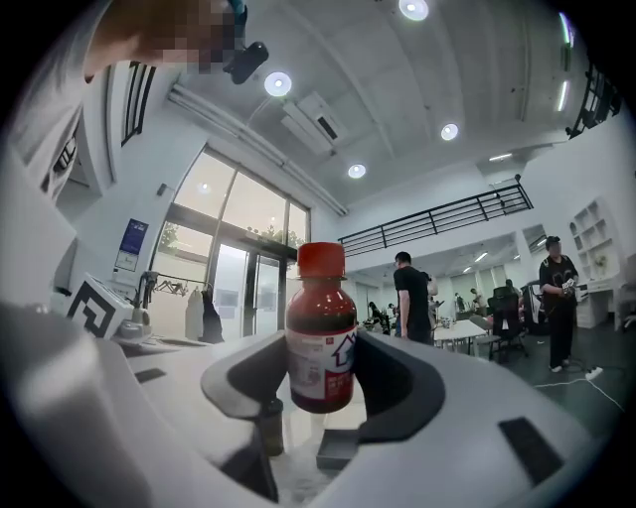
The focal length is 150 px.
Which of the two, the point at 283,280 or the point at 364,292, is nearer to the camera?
the point at 283,280

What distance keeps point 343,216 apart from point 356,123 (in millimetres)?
3304

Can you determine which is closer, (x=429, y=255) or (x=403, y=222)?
(x=429, y=255)

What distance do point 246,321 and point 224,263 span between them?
3.960 ft

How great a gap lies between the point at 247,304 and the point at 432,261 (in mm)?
5271

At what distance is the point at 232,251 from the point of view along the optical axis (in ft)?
8.916

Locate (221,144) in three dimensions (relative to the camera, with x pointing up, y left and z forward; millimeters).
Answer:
(2629, 2314, 2592)

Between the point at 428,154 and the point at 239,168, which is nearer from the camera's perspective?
the point at 239,168

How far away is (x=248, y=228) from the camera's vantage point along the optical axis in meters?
3.084

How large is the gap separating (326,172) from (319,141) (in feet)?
5.759

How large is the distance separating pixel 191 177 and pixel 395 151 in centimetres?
602.7

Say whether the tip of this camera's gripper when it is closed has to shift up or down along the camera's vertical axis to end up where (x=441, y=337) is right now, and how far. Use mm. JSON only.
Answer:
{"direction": "down", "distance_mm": 923}

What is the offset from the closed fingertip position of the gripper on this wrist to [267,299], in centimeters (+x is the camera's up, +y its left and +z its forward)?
(-84.4, 115.4, 298.8)

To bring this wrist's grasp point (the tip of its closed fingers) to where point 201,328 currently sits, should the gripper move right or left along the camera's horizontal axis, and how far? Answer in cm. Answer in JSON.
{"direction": "left", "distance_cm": 156.4}

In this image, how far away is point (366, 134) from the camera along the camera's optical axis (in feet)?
12.602

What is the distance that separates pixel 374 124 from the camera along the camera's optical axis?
351.6 centimetres

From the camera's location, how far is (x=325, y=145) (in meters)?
3.527

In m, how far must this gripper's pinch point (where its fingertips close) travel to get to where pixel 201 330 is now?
2.301

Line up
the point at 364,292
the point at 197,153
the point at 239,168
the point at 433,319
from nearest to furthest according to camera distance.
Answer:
the point at 433,319
the point at 197,153
the point at 239,168
the point at 364,292

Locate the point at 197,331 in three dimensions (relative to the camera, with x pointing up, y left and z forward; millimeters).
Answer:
(-986, 1650, 1540)

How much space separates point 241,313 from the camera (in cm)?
259.8

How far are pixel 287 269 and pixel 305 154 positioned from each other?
3788 millimetres

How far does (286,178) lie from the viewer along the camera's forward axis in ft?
12.830

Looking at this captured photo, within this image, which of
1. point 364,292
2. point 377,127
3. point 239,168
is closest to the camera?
point 239,168

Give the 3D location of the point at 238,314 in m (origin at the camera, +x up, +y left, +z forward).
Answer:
(-1.063, 1.575, 2.532)

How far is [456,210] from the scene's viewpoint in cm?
336.1

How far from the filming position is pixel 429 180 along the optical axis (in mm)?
4005
